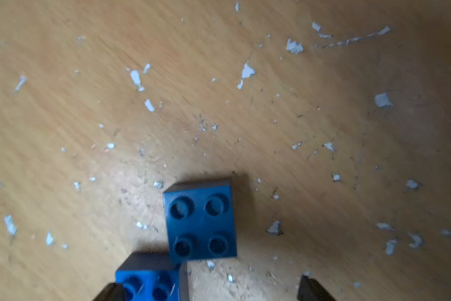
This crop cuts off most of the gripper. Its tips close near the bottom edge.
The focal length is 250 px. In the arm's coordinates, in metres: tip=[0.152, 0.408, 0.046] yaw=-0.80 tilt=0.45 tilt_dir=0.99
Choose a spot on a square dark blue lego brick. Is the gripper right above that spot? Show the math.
Square dark blue lego brick: pixel (155, 279)
Where the gripper would land: (212, 253)
Offset right in the picture ~ -0.026 m
Offset up in the picture ~ -0.005 m
Picture right, in the arm's axes = (cos(yaw), sin(yaw)) = (cos(-0.80), sin(-0.80)) = (0.697, -0.717)
Picture up, in the arm's axes = (-sin(yaw), cos(yaw)) = (0.717, 0.697)
Move = offset right * picture right + offset up * picture up = -0.026 * (0.697, -0.717) + (-0.005) * (0.717, 0.697) = (-0.022, 0.015) m
Goal = tip + move = (0.152, 0.408) + (-0.022, 0.015) = (0.130, 0.423) m
Distance to move = sqrt((-0.022)**2 + 0.015**2) = 0.027 m
Lined up (within 0.02 m)? 0.027 >= 0.02, so no
